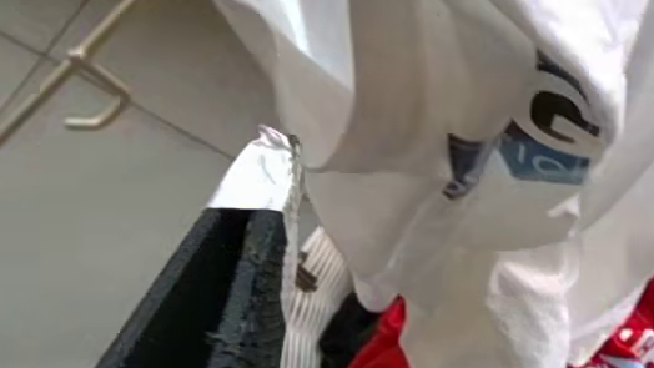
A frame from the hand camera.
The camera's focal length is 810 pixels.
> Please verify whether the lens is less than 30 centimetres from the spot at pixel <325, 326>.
no
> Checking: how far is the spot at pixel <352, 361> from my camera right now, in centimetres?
approximately 67.4 centimetres
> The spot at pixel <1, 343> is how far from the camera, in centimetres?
approximately 108.4 centimetres
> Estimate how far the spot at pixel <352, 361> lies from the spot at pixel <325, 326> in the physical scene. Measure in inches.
approximately 1.6 inches
